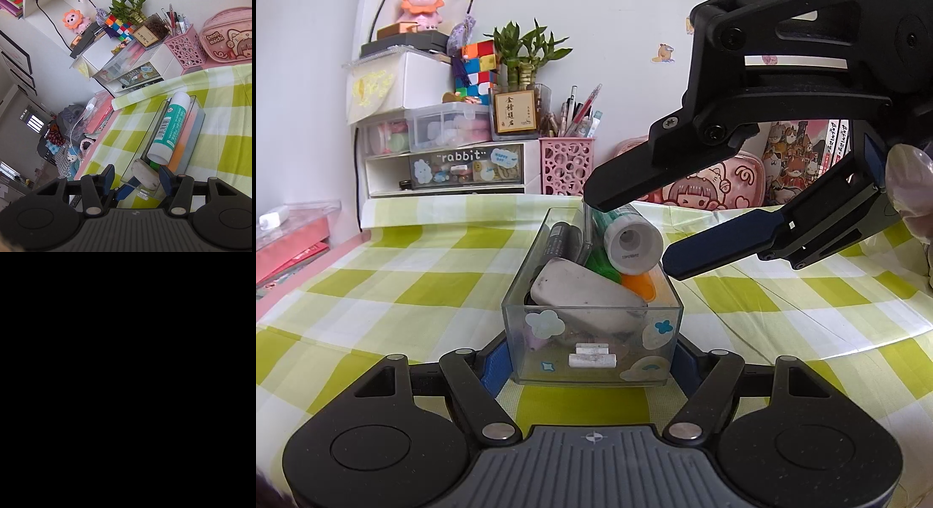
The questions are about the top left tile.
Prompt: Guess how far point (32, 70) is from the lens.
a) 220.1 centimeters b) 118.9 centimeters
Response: b

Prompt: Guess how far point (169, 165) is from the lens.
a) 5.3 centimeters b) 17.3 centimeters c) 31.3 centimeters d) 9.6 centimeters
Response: b

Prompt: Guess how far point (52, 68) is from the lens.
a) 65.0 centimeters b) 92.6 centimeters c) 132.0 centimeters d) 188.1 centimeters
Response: b

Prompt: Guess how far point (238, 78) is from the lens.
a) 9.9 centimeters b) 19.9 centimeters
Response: b

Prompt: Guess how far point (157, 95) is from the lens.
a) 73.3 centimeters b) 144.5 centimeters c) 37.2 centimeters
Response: c

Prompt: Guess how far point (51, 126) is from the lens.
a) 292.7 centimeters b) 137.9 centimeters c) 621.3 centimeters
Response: a

